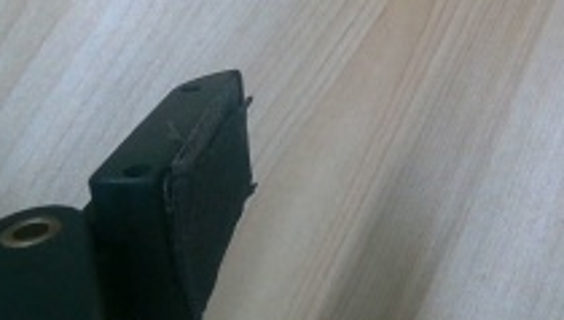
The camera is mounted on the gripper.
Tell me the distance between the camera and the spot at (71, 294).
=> approx. 0.067 metres
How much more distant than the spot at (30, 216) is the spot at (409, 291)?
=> approx. 0.069 metres
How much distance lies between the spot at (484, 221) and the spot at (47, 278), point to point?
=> approx. 0.116 metres
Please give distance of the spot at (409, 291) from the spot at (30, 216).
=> approx. 0.098 metres
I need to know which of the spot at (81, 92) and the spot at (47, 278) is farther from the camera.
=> the spot at (81, 92)
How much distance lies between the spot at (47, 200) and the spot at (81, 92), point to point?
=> approx. 0.030 metres
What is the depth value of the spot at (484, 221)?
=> approx. 0.154 metres
